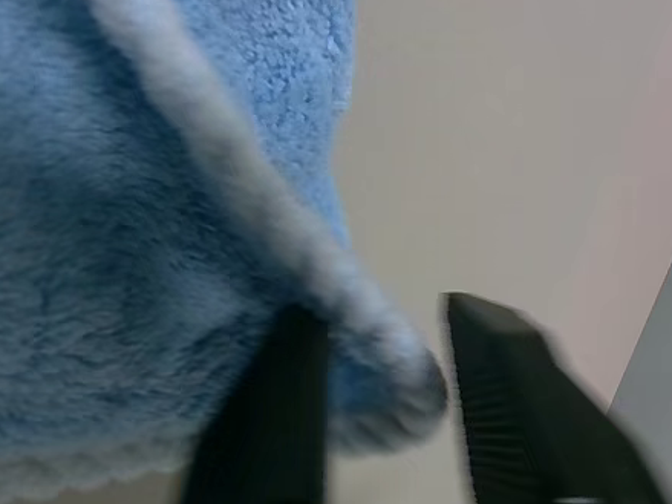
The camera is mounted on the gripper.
Report the depth value at the spot at pixel 293,69. [centimetres] Round it.
Answer: 9 cm from the camera.
Tell me the distance from the camera to the spot at pixel 34,492. [centimetres] Round it.
Answer: Close to 8 cm.
how far apart the spot at pixel 309,169 and the spot at pixel 280,256
[centimetres] Round it.
Answer: Around 2 cm, point to point.
